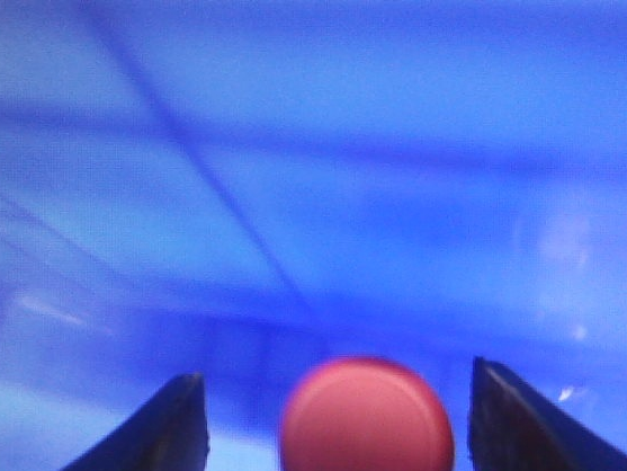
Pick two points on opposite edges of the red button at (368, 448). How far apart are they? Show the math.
Physical size ~ 3.6 cm
Opposite edges: (279, 448), (454, 448)
Size in the image = 454 - 279 = 175 px
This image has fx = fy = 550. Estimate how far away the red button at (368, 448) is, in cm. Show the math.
Distance from the camera = focal length * physical size / size in the image = 550 * 3.6 / 175 = 11.3 cm
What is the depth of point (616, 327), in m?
0.125
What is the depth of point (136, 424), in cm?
9.1
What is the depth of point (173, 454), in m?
0.095
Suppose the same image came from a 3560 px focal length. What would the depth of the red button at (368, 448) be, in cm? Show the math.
Distance from the camera = focal length * physical size / size in the image = 3560 * 3.6 / 175 = 73.2 cm
